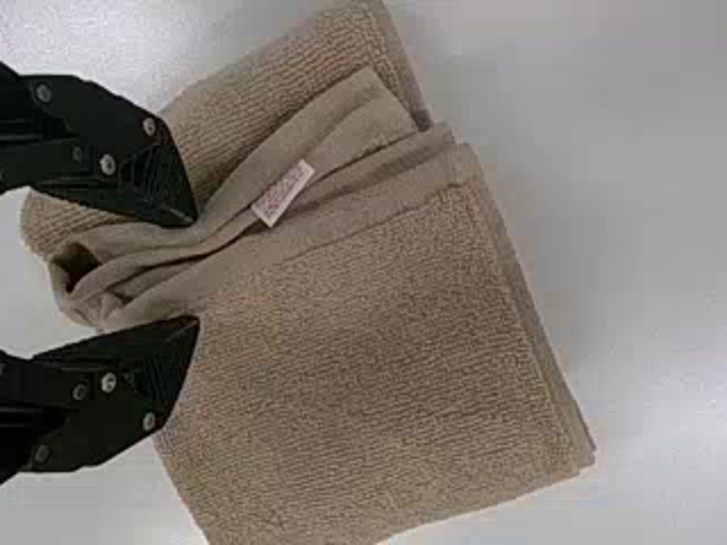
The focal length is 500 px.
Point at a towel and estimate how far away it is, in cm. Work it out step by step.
Location: (369, 362)
Opposite edges: (183, 91), (441, 516)
Span in pixels = sqrt((441 - 183)**2 + (516 - 91)**2) = 497 px
True span ~ 21.6 cm
Depth = focal length * true span / span in pixels = 500 * 21.6 / 497 = 21.7 cm
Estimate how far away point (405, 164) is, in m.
0.195
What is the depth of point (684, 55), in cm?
21.6
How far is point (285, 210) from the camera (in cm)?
20.1
